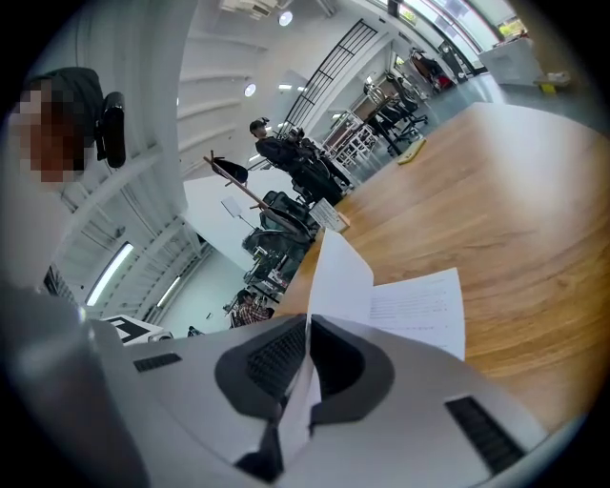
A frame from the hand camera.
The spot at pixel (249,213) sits 11.5 ft from the camera.
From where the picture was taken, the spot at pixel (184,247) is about 12.0 ft away.
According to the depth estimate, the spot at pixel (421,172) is 1.1 ft from the camera.
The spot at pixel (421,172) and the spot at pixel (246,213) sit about 12.2 ft from each other.
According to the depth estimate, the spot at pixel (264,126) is 4.6 ft from the camera.
